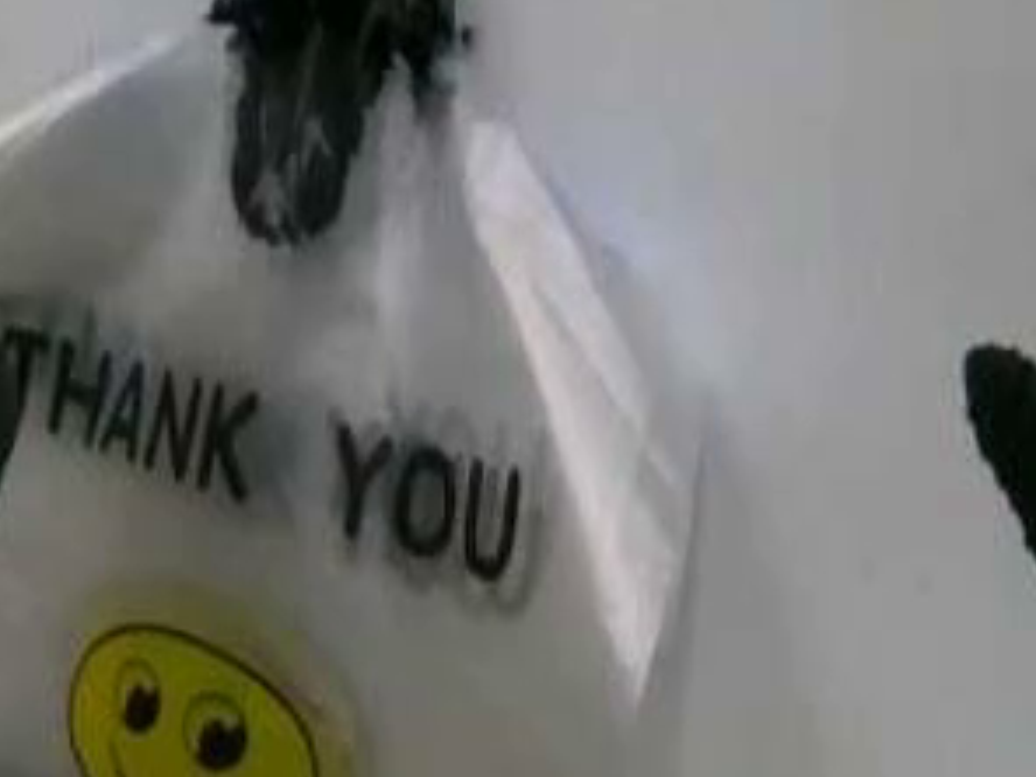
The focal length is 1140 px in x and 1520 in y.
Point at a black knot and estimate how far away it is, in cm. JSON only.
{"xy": [327, 22], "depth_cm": 40.8}
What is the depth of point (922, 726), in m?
0.367
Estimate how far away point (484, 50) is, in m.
0.431
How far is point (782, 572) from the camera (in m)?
0.384
